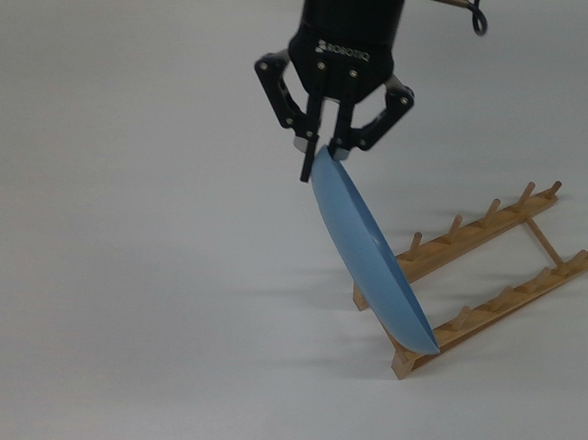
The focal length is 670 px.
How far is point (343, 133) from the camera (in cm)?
52.8
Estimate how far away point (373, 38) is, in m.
0.481
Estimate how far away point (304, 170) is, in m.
0.544
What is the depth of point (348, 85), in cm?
50.8
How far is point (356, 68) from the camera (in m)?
0.501
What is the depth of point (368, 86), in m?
0.514
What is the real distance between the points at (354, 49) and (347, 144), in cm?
7.7
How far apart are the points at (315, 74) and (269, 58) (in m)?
0.041
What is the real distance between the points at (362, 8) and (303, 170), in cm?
14.2
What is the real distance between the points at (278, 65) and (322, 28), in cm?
5.9
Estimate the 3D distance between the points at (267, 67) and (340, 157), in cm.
9.2
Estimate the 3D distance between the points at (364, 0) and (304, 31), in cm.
5.9
